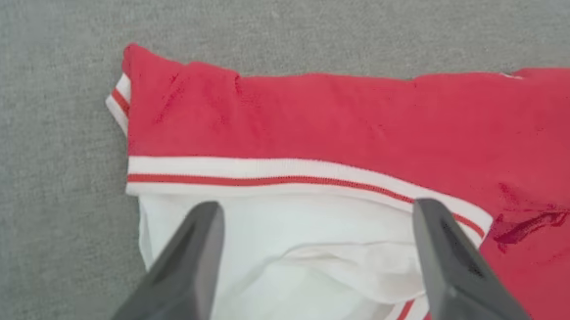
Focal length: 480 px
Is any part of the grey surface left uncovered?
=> Yes, some of the grey surface can be seen.
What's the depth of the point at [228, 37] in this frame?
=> 10.0 inches
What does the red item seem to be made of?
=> It seems to be made of soft cloth.
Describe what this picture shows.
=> Two blurry gripper fingers are in front of a red and white piece of fabric with striped trim, lying on a grey surface.
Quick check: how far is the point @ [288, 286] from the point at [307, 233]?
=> 0.9 inches
